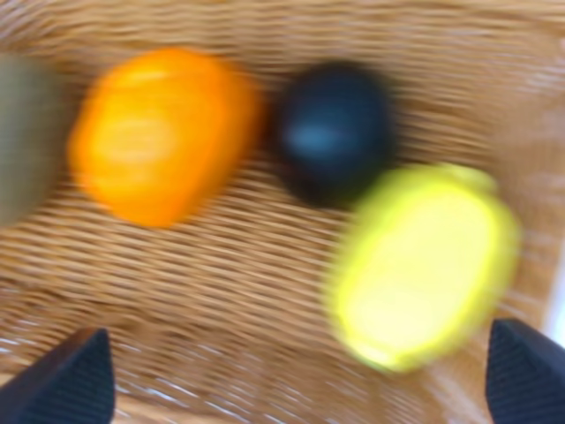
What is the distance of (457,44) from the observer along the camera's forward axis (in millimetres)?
255

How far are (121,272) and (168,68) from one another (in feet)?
0.39

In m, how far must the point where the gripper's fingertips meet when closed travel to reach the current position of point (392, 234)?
0.12

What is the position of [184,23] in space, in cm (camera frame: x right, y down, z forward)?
(-4.9, -9.2, 26.3)

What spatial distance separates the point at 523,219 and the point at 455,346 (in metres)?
0.07

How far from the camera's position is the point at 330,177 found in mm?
233

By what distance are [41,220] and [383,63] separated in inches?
7.57

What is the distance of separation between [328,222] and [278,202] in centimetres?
2.8

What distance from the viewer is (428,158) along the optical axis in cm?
26.6

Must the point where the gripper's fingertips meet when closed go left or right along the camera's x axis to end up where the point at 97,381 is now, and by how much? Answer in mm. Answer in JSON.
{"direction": "left", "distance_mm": 44}

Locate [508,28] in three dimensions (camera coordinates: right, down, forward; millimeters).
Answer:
(102, -84, 248)

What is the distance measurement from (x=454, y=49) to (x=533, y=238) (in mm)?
95

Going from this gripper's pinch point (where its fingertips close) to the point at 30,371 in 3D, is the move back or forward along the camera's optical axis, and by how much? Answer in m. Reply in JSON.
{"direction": "back", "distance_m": 0.023}

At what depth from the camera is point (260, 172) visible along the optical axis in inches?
10.77

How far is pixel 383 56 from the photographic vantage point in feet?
0.85

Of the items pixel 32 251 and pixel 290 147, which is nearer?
pixel 290 147

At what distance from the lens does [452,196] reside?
22.9cm

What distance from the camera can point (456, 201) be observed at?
229 millimetres

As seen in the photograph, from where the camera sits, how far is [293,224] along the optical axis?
276mm

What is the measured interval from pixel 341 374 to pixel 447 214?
0.10 m

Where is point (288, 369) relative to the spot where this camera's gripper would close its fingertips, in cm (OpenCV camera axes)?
(-0.1, 4.7, 14.4)

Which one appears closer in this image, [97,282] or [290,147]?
[290,147]

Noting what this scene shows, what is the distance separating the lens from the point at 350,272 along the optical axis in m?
0.24

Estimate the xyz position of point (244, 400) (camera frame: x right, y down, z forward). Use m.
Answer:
(-0.018, 0.084, 0.241)
